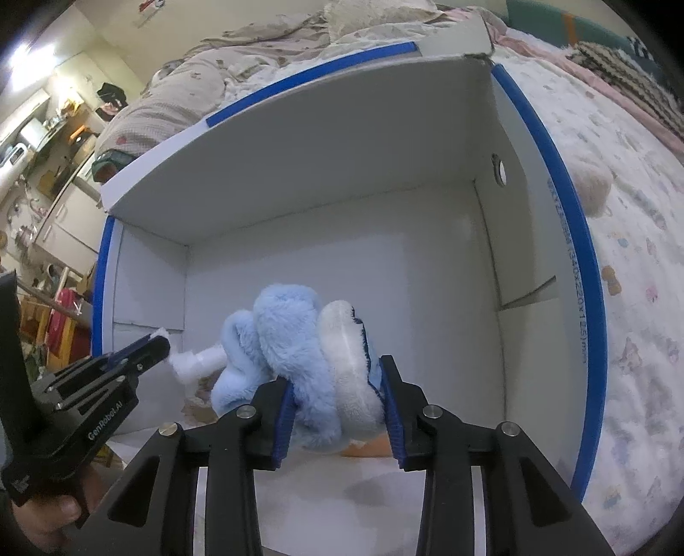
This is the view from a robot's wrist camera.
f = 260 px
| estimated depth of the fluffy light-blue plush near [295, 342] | 10.0 cm |
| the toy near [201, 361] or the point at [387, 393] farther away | the toy near [201, 361] |
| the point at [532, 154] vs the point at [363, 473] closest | the point at [532, 154] |
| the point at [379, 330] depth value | 19.3 cm |
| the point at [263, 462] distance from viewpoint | 6.3 cm |
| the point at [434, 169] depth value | 17.3 cm |
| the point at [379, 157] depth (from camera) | 16.3 cm |
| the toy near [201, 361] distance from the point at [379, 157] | 20.1 cm |
